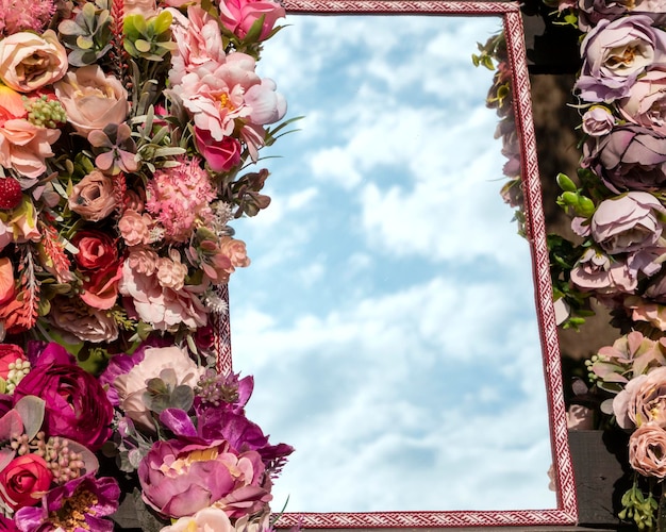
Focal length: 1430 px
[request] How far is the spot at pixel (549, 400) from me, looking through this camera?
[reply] The spot at pixel (549, 400) sits about 140.6 cm away.
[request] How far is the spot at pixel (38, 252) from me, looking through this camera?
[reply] The spot at pixel (38, 252) sits about 125.7 cm away.
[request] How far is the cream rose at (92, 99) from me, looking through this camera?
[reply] The cream rose at (92, 99) sits about 124.6 cm away.
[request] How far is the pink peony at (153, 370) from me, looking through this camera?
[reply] The pink peony at (153, 370) sits about 126.8 cm away.
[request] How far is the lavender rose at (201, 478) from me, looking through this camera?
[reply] The lavender rose at (201, 478) sits about 120.5 cm away.
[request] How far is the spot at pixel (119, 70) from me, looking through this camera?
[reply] The spot at pixel (119, 70) sits about 129.4 cm away.
